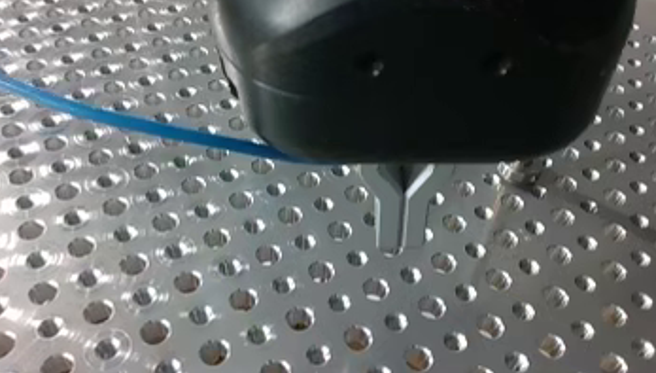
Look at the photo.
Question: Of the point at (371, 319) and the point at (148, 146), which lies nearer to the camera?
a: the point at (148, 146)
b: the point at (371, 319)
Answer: b

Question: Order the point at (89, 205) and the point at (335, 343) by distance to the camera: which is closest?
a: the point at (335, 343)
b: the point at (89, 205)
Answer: a

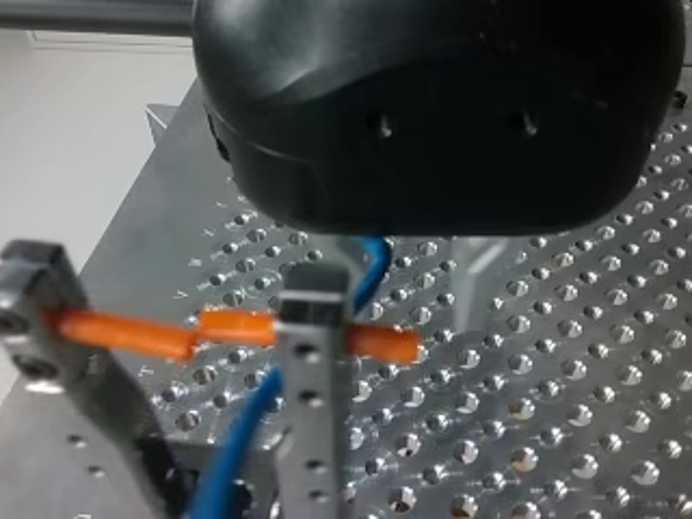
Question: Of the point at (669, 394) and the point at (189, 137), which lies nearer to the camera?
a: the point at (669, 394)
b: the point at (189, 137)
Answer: a

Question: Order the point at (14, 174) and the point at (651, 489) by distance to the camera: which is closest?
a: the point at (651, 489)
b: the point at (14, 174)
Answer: a

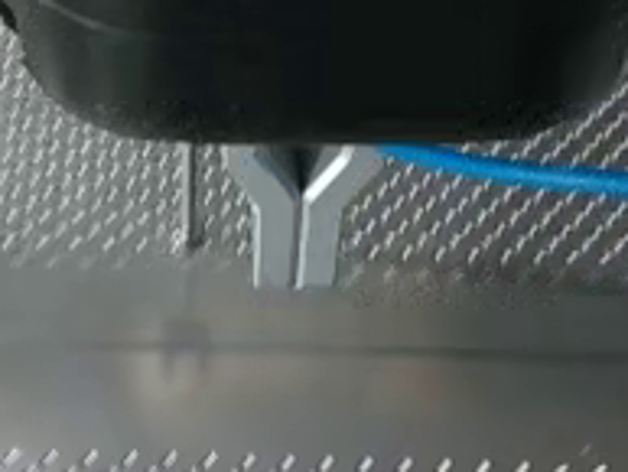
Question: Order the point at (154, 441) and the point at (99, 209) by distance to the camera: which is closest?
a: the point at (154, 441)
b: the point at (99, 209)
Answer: a

